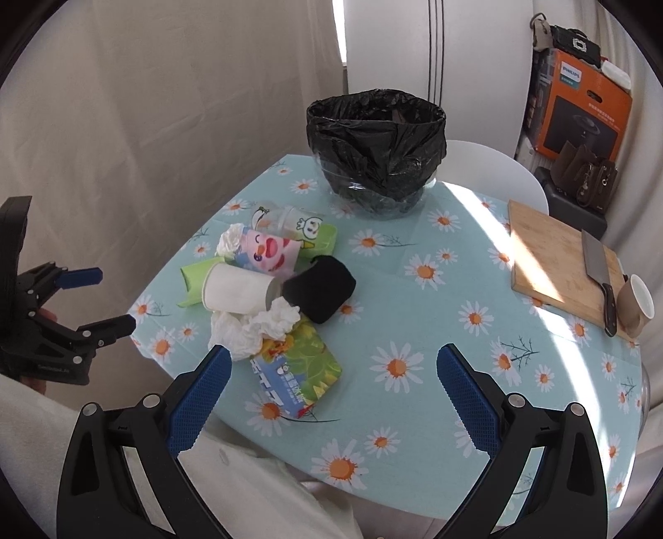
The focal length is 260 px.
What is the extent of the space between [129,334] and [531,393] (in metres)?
0.440

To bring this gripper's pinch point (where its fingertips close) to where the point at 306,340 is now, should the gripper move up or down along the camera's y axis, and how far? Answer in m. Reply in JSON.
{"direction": "down", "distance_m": 0.036}

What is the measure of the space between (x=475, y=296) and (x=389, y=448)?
23.9 cm

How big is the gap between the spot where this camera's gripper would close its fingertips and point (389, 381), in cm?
18.0

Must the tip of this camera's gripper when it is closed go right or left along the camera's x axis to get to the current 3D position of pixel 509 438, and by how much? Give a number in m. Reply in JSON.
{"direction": "right", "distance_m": 0.049}

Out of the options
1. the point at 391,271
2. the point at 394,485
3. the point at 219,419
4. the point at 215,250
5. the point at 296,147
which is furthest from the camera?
the point at 296,147

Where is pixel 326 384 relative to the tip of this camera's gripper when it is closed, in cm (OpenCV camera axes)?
(-0.5, 7.5, 11.6)

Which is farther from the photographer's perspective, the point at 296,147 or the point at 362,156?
the point at 296,147

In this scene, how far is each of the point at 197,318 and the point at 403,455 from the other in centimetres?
33.7

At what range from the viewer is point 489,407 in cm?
6.3

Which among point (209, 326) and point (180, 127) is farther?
point (180, 127)

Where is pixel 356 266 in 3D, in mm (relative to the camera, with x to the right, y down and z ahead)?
(39, -13, 382)

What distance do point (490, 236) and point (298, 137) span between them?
916 mm

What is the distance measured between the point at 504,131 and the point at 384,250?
122.3 centimetres

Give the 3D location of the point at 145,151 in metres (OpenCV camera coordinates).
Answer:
(-0.457, -0.306, 0.451)

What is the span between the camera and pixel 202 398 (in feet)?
0.260

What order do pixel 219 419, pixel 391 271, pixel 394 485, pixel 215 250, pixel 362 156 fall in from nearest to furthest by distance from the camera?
pixel 394 485 → pixel 219 419 → pixel 362 156 → pixel 391 271 → pixel 215 250

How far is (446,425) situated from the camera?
0.229 metres

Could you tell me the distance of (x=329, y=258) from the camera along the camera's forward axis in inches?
12.93

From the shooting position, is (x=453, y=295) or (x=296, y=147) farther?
(x=296, y=147)

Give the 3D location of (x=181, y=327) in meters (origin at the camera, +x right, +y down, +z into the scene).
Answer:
(-0.230, 0.079, 0.340)

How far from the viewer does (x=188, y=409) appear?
0.069 meters

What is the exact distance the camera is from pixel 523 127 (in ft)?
2.909

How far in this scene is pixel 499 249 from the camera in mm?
379

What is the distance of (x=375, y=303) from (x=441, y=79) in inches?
50.51

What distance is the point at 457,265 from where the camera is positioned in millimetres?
367

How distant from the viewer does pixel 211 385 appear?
8.8 centimetres
